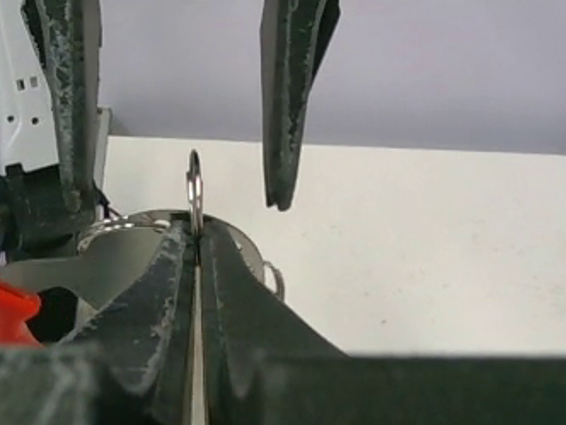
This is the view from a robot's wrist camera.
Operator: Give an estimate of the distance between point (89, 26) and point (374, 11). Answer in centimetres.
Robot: Around 71.0 cm, point to point.
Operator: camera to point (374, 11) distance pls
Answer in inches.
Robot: 31.9 in.
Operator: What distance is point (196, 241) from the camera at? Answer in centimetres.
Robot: Point (196, 241) sits about 12.9 cm away.
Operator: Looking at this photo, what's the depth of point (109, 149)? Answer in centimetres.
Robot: Estimated at 77.9 cm.
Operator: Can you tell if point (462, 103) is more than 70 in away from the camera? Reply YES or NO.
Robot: NO
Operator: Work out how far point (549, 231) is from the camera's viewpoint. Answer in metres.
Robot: About 0.793 m from the camera.
